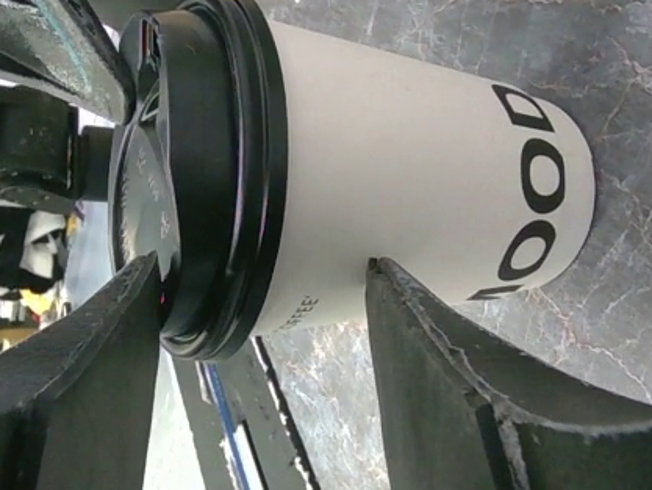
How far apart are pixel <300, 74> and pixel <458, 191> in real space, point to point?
49 millimeters
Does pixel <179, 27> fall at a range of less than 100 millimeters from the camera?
nope
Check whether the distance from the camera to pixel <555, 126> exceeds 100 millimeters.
yep
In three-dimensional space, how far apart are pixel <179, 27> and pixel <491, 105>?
85 millimeters
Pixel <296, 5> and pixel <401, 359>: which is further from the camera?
pixel <296, 5>
